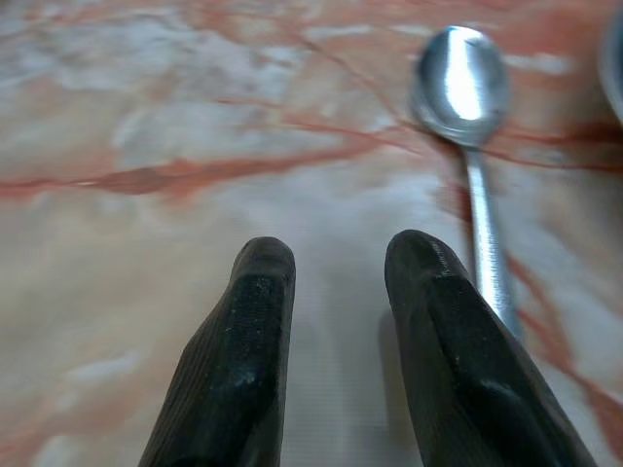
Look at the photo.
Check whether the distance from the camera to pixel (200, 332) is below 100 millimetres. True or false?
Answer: True
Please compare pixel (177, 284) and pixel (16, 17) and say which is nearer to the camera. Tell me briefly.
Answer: Looks like pixel (177, 284).
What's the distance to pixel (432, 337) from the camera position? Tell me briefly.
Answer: I'd say 66 millimetres.
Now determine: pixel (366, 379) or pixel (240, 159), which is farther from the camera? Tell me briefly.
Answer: Pixel (240, 159).
